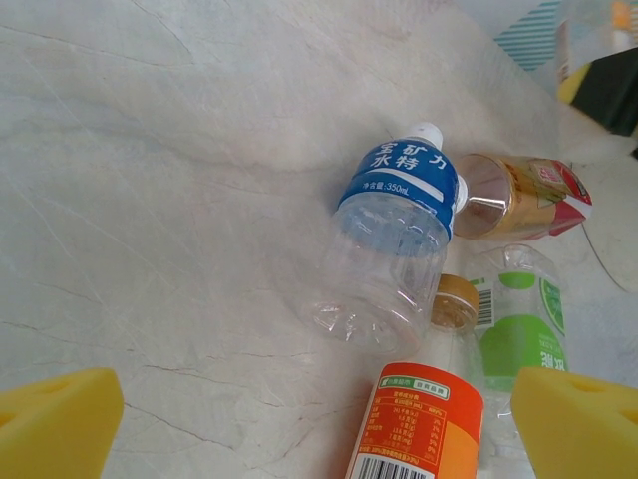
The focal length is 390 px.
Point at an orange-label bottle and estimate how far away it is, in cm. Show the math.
Location: (417, 431)
Edges: (363, 420), (481, 420)
Span in the image = 481 - 363 = 118 px
Real span ≈ 5.8 cm
Depth = focal length × real span / span in the image = 390 × 5.8 / 118 = 19.2 cm
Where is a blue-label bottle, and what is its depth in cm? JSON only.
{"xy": [394, 239], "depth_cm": 20.2}
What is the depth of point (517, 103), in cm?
48.9
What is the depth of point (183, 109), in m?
0.21
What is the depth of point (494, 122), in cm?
43.3
